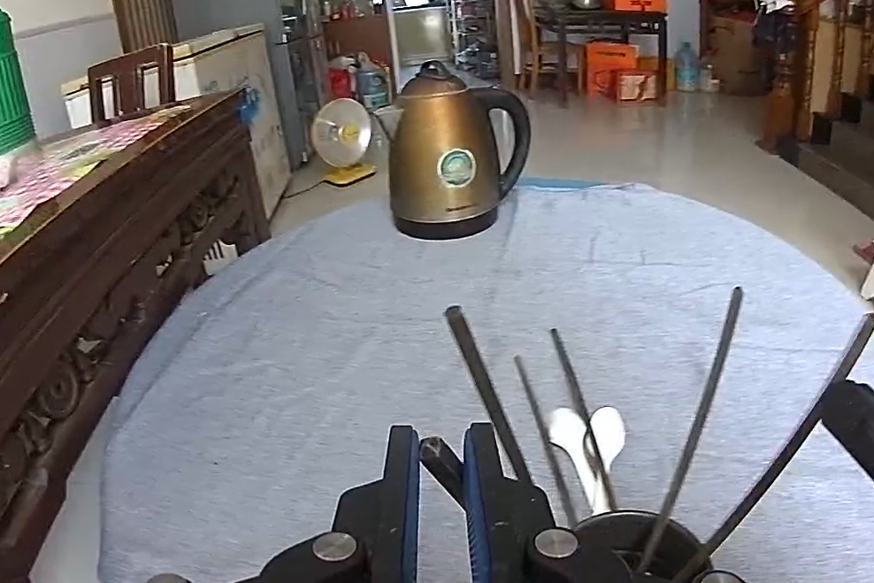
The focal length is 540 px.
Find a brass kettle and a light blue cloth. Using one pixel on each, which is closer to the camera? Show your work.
Brass kettle: pixel (449, 182), depth ~ 69.6 cm
Light blue cloth: pixel (263, 402), depth ~ 49.0 cm
Depths: 49.0 < 69.6
Closer: light blue cloth
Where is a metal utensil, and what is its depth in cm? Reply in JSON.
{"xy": [734, 303], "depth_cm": 52.6}
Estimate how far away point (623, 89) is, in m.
3.85
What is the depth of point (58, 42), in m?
1.56
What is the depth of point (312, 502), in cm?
38.7
